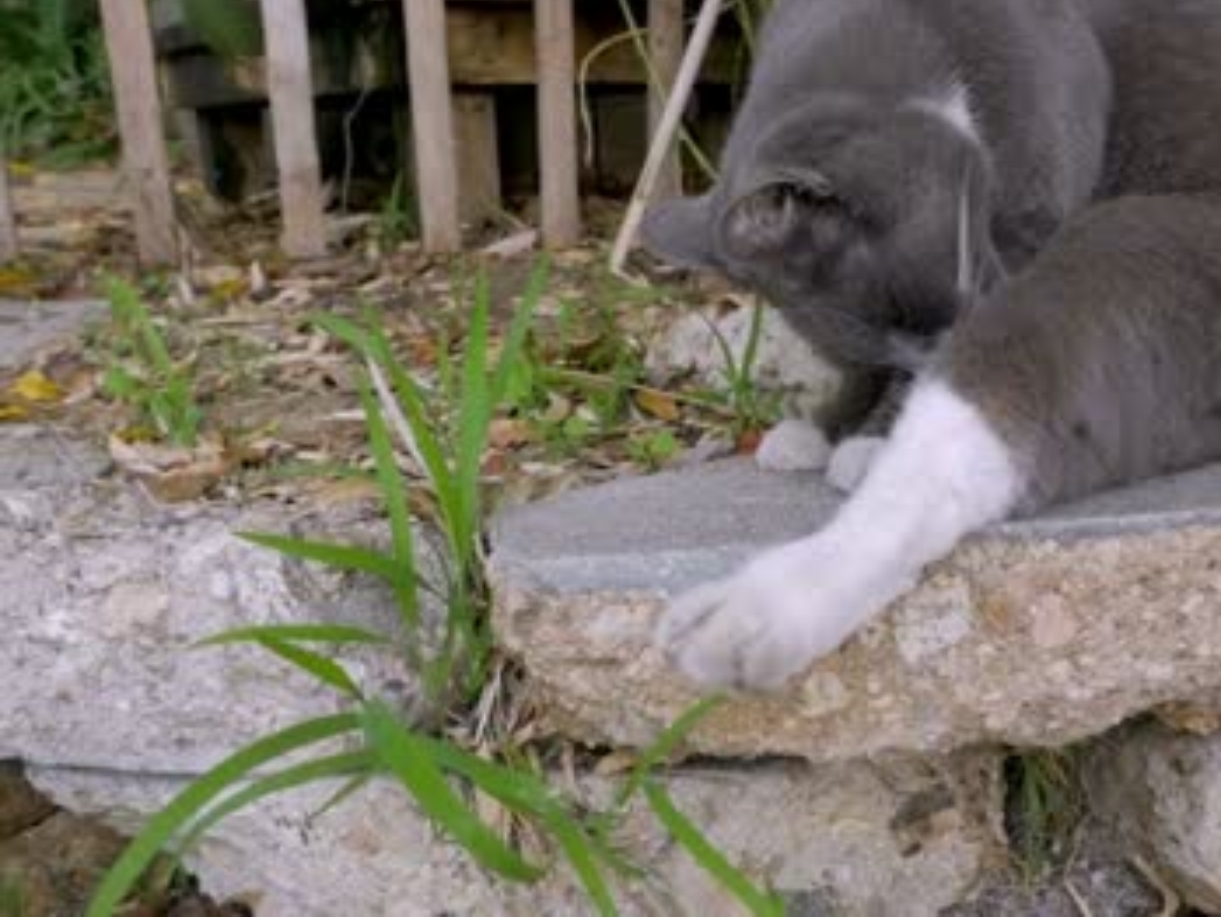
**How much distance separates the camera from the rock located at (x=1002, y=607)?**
approximately 82.2 cm

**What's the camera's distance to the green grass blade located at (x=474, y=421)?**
approximately 88.9 cm

